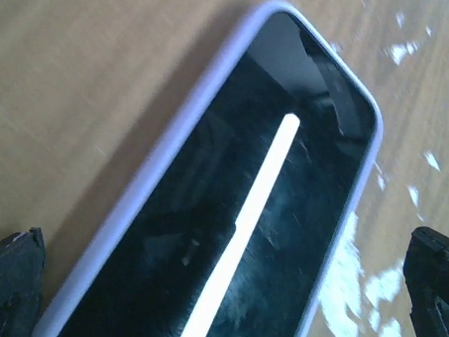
The phone near (211, 254) lies roughly 2 cm from the fingertips.
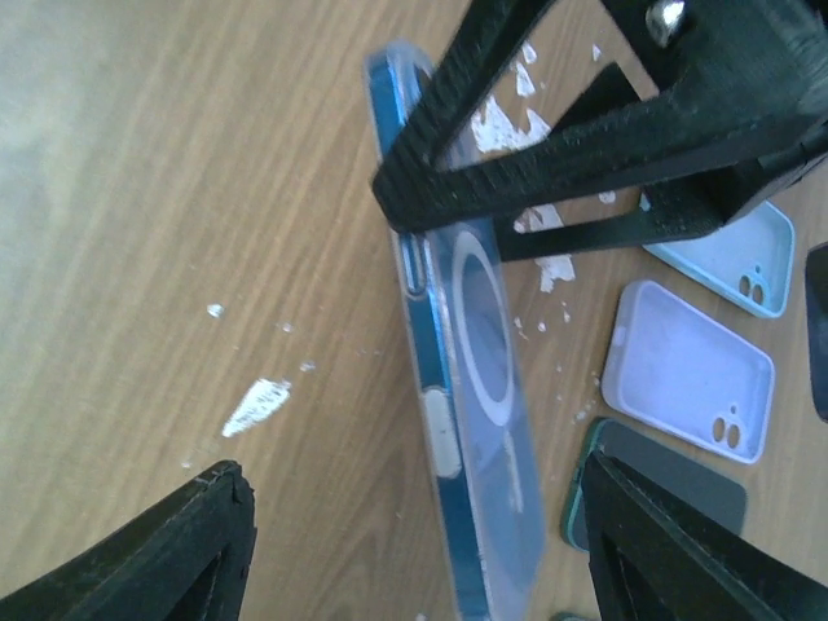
The phone near (472, 404) lies roughly 3 cm from the fingertips.
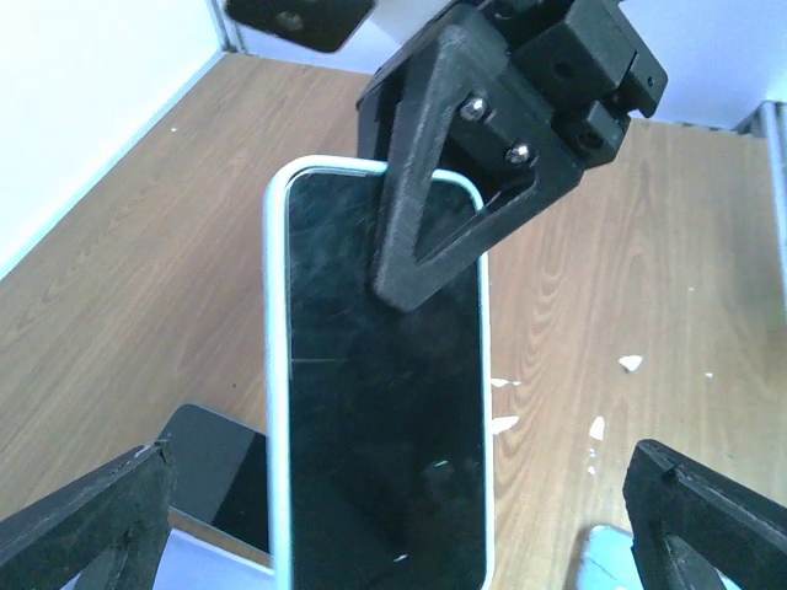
The phone near (381, 494) lies roughly 6 cm from the fingertips.
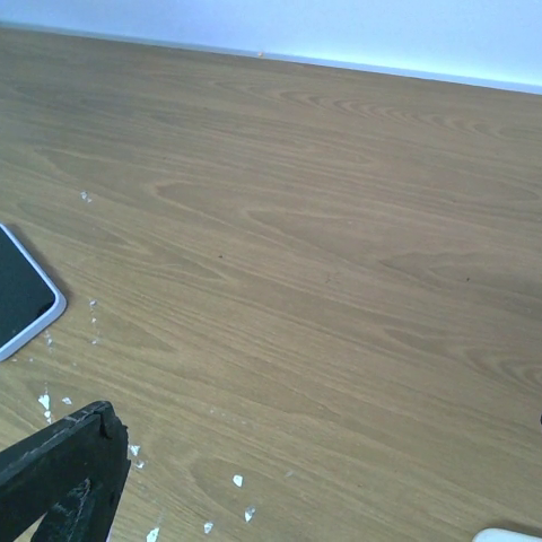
The phone near (16, 299) lies roughly 40 cm from the fingertips.
